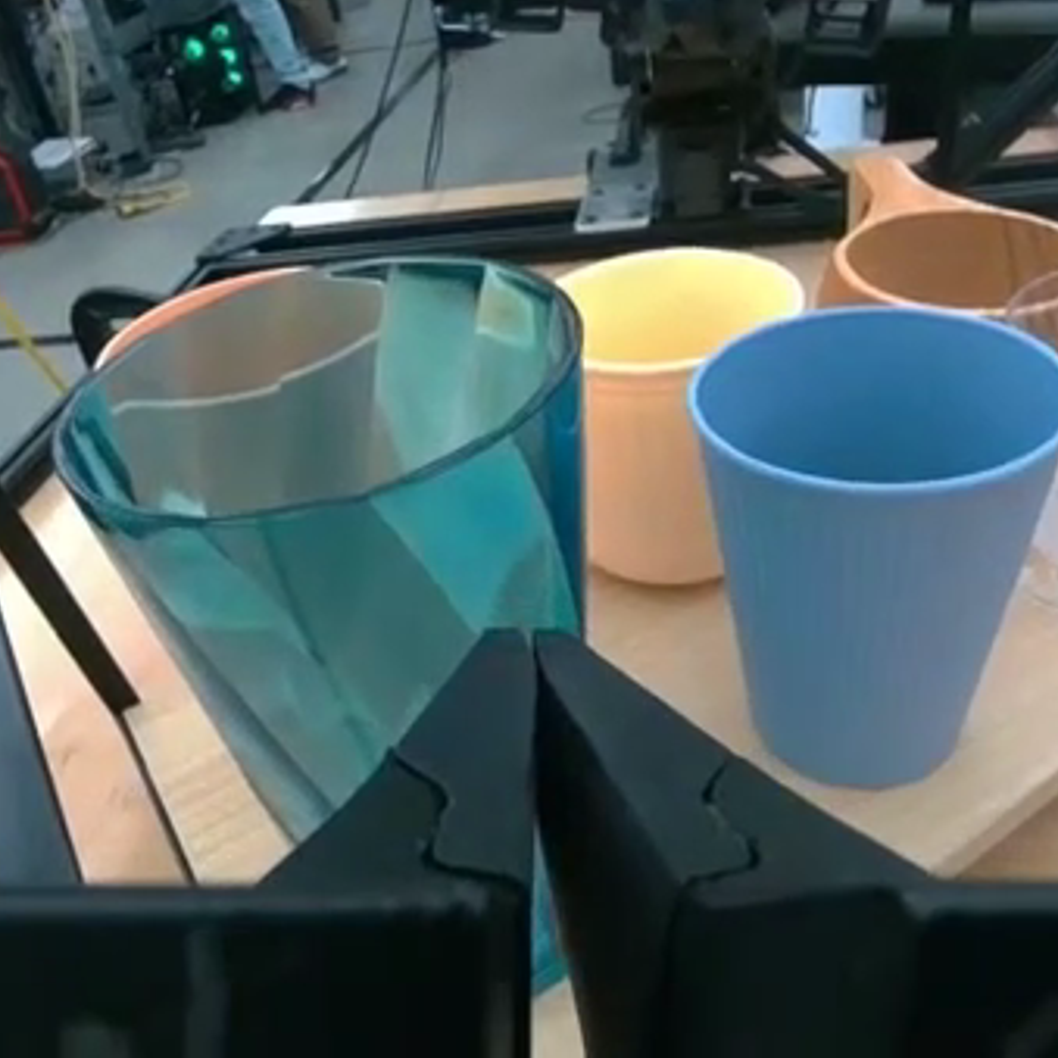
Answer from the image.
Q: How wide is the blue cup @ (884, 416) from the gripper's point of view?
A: That'd be about 70 mm.
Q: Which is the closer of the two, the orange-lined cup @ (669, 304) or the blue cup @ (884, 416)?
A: The blue cup, I think.
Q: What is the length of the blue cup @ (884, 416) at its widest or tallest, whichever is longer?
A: Best guess, 116 mm.
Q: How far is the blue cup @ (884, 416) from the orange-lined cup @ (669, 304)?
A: Roughly 109 mm.
